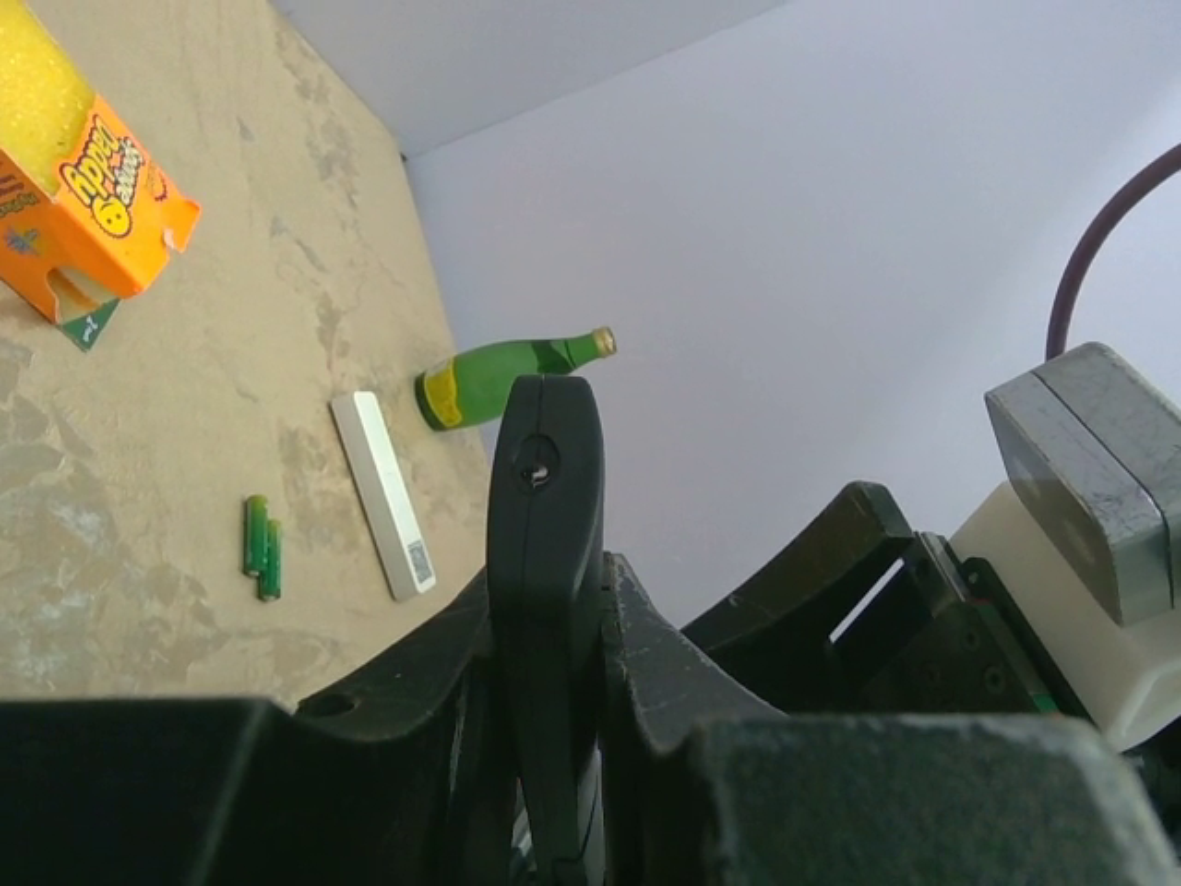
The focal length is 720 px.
**Question:** Please estimate how far the orange box located at [83, 248] lies from the white bar located at [371, 456].
**Answer:** 243 millimetres

**Question:** Estimate the camera's range to the white bar located at [371, 456].
**Answer:** 496 millimetres

**Question:** Determine the physical width of the white bar located at [371, 456].
**Answer:** 30 millimetres

**Question:** How long is the white bar located at [371, 456]?
**Answer:** 145 millimetres

**Question:** How far does the orange box lie from the point of view of this shot?
**Answer:** 270 millimetres

